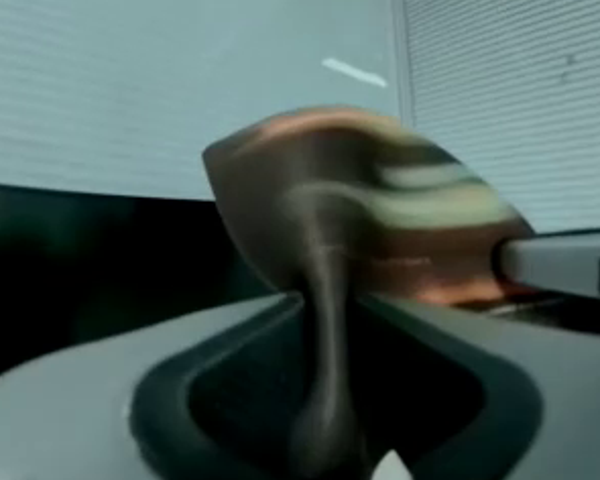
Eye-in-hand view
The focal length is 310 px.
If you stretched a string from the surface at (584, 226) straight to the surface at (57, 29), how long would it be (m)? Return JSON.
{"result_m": 1.050}
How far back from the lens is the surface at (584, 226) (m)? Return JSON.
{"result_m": 0.531}
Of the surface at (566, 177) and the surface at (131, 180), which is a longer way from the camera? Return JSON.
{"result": "surface at (566, 177)"}
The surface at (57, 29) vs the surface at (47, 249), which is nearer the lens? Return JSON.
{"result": "surface at (47, 249)"}
